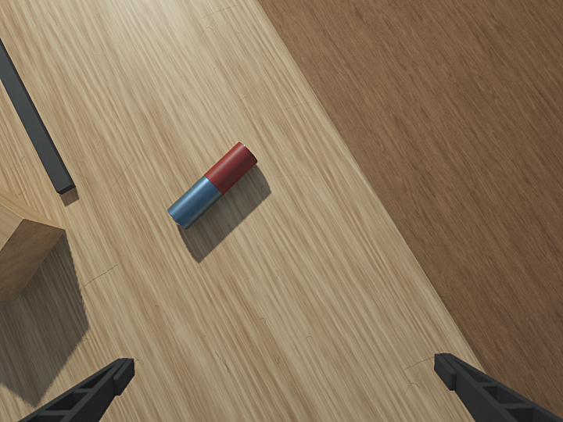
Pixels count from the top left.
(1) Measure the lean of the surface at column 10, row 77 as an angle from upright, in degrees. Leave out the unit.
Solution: 90
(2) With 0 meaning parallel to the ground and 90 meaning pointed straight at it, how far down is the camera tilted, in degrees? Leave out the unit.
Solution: 79
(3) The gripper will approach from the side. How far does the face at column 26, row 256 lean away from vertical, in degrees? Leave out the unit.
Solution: 0
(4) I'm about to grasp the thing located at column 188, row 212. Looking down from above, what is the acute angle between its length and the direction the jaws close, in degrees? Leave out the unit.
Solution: 44
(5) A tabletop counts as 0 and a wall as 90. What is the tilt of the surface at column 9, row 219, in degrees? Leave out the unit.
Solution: 0
